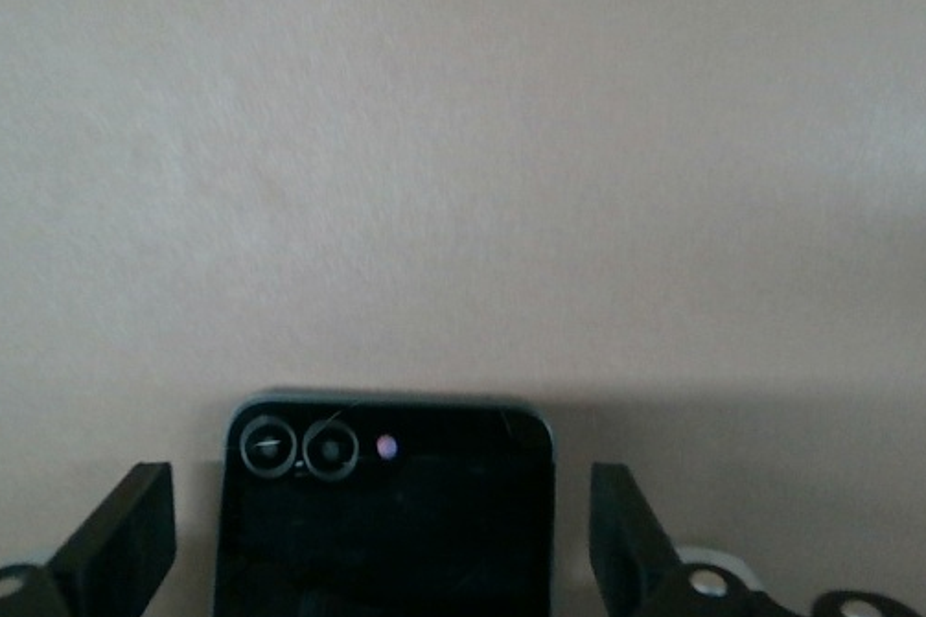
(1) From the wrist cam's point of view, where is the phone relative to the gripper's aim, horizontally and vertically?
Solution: 0.2 centimetres right and 0.5 centimetres down
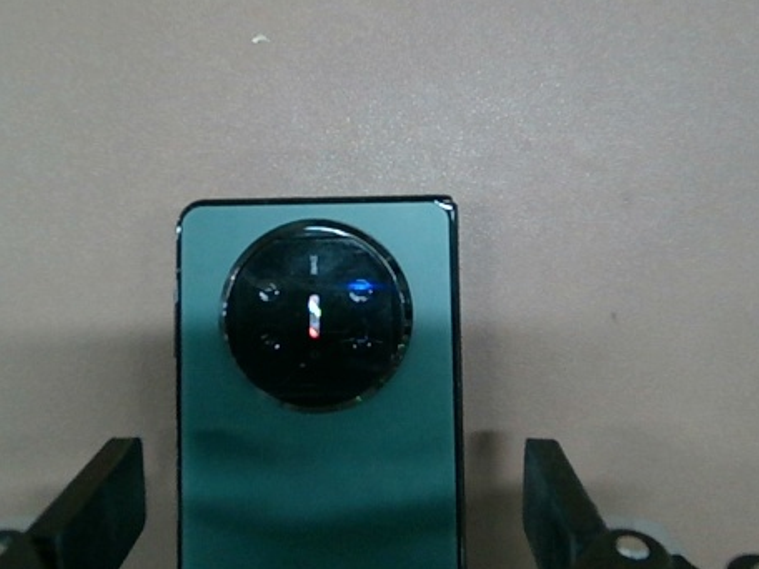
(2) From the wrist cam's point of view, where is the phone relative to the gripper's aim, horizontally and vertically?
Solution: 0.3 centimetres left and 2.4 centimetres up
